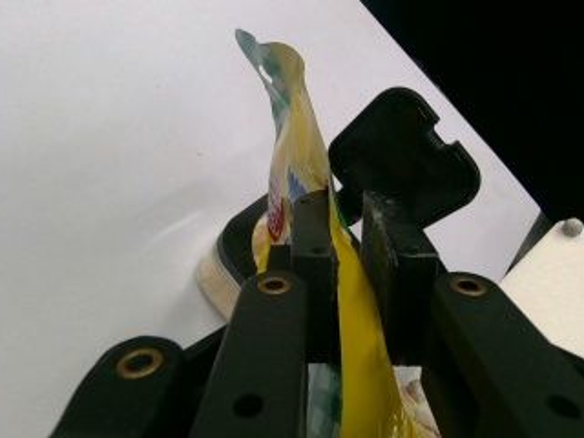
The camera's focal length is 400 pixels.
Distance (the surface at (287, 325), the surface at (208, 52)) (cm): 34
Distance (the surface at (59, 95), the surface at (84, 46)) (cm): 5
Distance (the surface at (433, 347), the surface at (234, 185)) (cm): 26
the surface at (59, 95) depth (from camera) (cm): 29
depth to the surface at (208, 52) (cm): 35
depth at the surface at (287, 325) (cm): 6
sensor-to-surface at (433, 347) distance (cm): 8
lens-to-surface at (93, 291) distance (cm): 25
